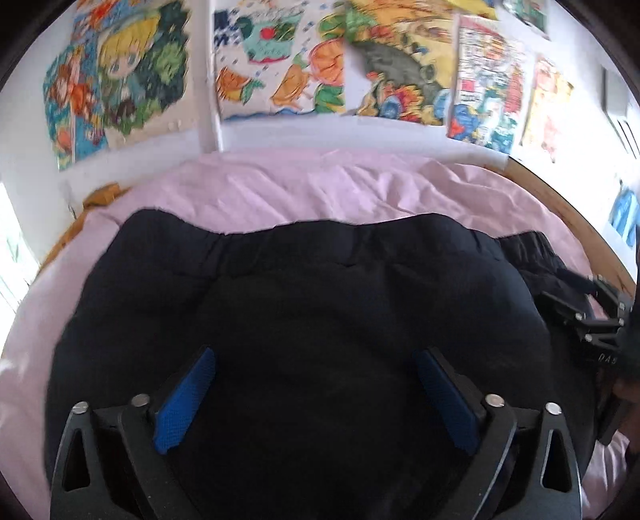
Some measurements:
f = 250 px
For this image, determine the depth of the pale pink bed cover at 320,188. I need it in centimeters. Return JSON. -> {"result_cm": 34.9}
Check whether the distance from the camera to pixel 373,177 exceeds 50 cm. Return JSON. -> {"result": false}
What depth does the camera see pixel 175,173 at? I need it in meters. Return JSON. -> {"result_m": 0.345}
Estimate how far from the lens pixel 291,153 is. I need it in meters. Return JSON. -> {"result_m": 0.421}
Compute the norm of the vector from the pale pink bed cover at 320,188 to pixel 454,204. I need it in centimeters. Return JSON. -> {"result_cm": 24.7}
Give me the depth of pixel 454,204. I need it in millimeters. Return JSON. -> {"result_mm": 383}
